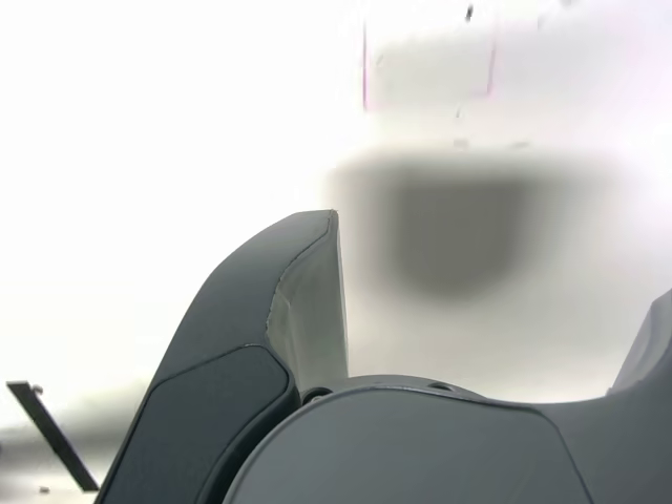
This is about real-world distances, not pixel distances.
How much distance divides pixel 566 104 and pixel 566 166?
0.033m

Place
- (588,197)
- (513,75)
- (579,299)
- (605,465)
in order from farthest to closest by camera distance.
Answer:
(579,299), (588,197), (513,75), (605,465)

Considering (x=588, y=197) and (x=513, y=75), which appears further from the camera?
(x=588, y=197)

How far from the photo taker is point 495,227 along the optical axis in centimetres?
23.9

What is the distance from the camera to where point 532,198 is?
0.752ft

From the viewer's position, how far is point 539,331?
27.4 centimetres

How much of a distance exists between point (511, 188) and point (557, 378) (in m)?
0.156

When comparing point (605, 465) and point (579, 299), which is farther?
point (579, 299)

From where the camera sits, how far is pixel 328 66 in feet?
0.666

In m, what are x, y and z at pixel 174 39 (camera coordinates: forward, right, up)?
(0.200, -0.078, 0.105)

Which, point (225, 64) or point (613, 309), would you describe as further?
point (613, 309)

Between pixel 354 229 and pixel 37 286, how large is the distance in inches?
8.77

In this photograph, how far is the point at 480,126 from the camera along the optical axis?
0.212m

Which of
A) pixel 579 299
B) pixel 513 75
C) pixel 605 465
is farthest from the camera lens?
pixel 579 299

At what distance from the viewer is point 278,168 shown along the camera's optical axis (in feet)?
0.755

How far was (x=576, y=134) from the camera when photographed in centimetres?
21.1

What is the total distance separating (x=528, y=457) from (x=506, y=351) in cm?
25.6

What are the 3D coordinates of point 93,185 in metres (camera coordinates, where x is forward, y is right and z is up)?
(0.241, -0.142, 0.040)

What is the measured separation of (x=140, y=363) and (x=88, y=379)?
2.00 inches

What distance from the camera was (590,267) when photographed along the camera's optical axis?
0.249 m

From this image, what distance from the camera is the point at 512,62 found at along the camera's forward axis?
0.197 m

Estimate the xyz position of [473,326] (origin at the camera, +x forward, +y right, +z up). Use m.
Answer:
(0.275, 0.094, -0.049)

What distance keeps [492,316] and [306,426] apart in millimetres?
240
